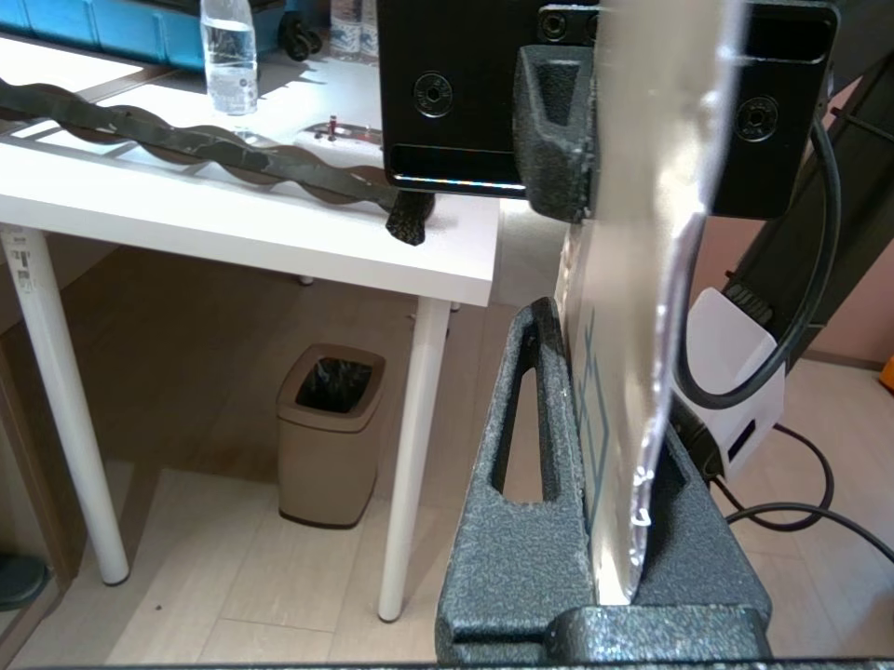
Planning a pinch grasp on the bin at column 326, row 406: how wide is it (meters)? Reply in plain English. The bin at column 326, row 406 has a width of 0.167 meters.
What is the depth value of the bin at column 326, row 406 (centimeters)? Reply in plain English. The distance from the camera to the bin at column 326, row 406 is 110.5 centimeters.
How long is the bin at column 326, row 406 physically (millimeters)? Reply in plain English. Taking its longest dimension, the bin at column 326, row 406 measures about 347 millimeters.
